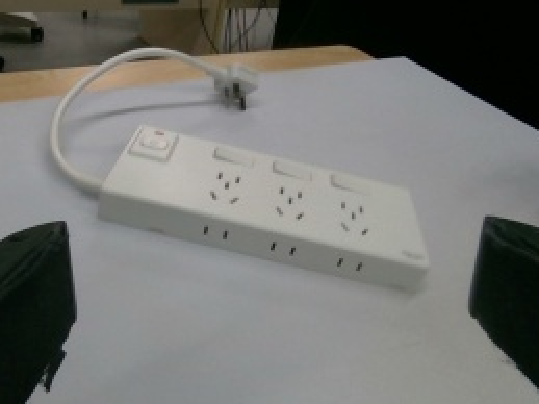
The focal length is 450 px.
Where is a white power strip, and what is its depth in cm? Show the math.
Pixel: (229, 196)
Edges: (112, 170), (424, 244)
Span in the image = √((424 - 112)² + (244 - 170)²) = 321 px
Physical span ≈ 21.1 cm
Distance from the camera = focal length × physical span / span in the image = 450 × 21.1 / 321 = 29.6 cm
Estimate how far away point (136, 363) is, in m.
0.22
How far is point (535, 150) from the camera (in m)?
0.50
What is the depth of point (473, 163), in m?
0.45
